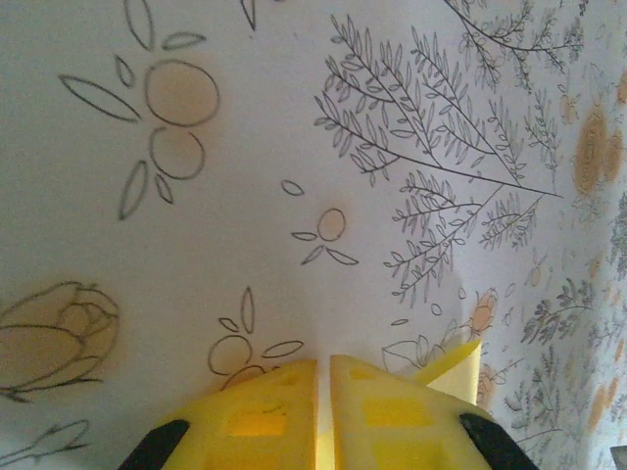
Could you figure out which of the point at (x=153, y=172) and the point at (x=399, y=90) is farther away?
(A) the point at (x=399, y=90) (B) the point at (x=153, y=172)
A
Give the depth of the point at (x=355, y=83) relative to the camera.
(A) 89 millimeters (B) 166 millimeters
A
In three-dimensional space, how far apart are the point at (x=153, y=172) and the point at (x=478, y=115)?
(A) 105 millimeters (B) 204 millimeters (C) 54 millimeters
A
What's the distance from my viewpoint to the point at (x=415, y=417)?
(A) 14 millimeters (B) 66 millimeters (C) 30 millimeters
B
What distance separates the point at (x=355, y=83) from the point at (x=399, y=90)?
16 millimeters.
Which one is deeper in the image, the point at (x=478, y=115) or the point at (x=609, y=107)?
(A) the point at (x=609, y=107) (B) the point at (x=478, y=115)
A
How far into the scene is the point at (x=302, y=322), counting from the camera?
(A) 91 millimeters (B) 163 millimeters (C) 50 millimeters
A
Let me check the distance from the point at (x=302, y=322) to the point at (x=609, y=107).
(A) 153 millimeters (B) 221 millimeters
B
